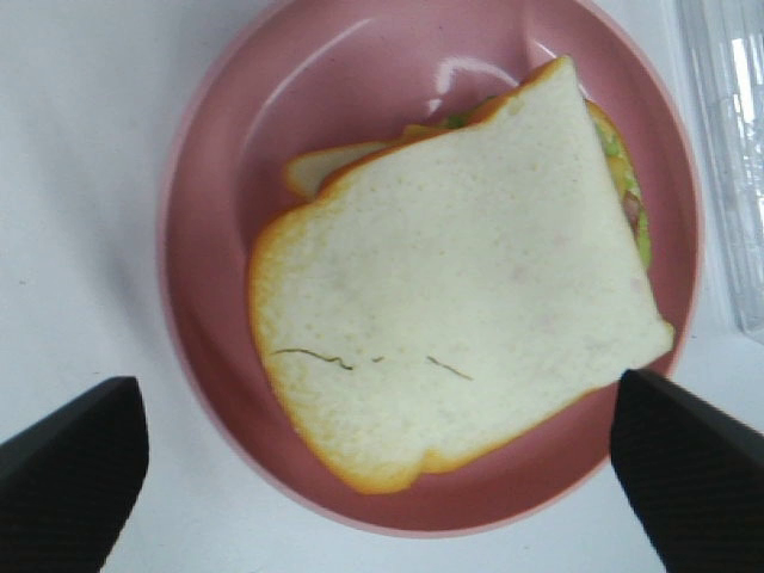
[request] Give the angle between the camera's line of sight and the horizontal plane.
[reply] About 71 deg.
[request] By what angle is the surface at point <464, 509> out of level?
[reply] About 68 deg.
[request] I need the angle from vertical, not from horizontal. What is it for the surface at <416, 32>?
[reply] About 69 deg.
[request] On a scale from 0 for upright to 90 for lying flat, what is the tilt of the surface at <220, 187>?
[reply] About 54 deg.
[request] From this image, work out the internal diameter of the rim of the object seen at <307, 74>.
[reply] About 19 centimetres.
